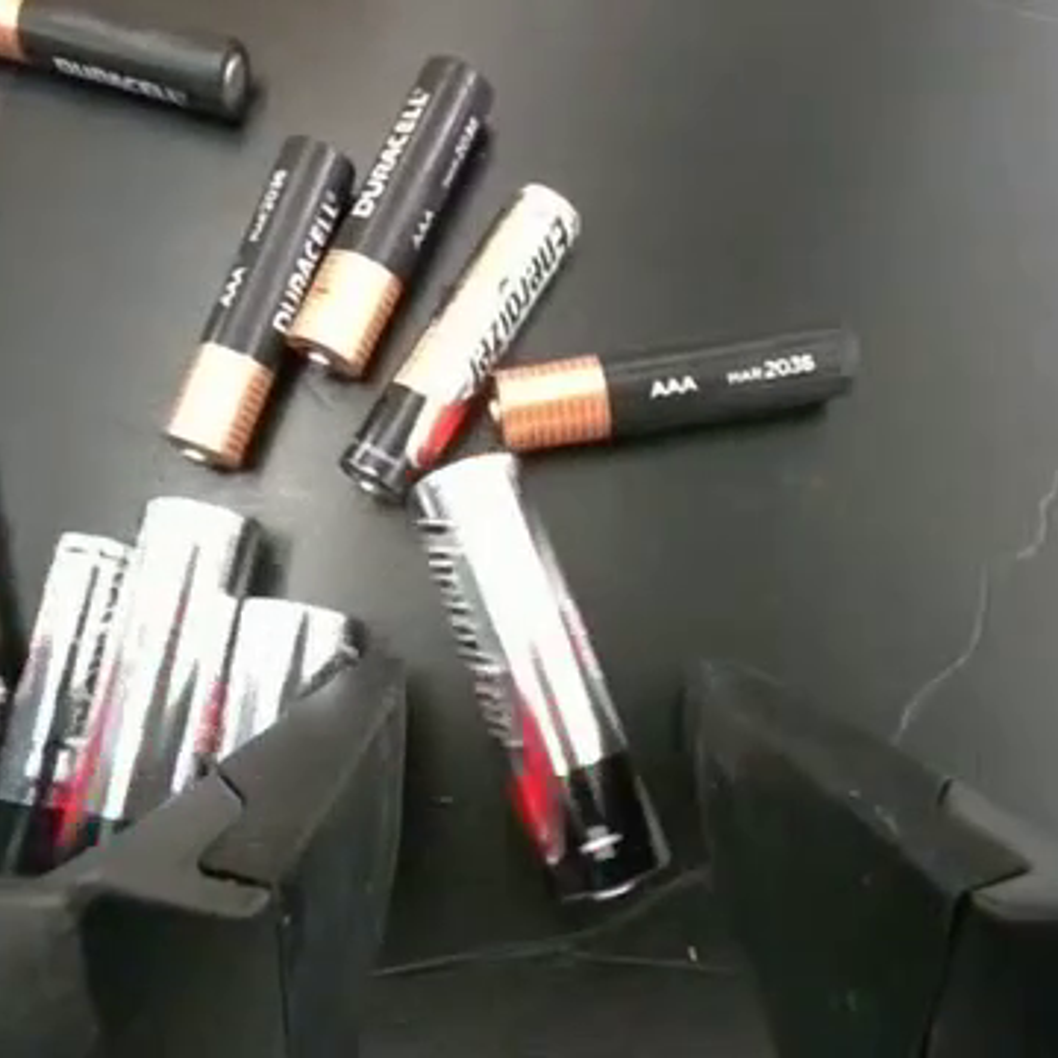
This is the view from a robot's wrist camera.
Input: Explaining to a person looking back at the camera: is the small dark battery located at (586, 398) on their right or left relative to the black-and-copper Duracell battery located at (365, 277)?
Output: Left
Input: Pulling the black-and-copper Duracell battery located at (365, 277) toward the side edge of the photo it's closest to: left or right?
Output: Left
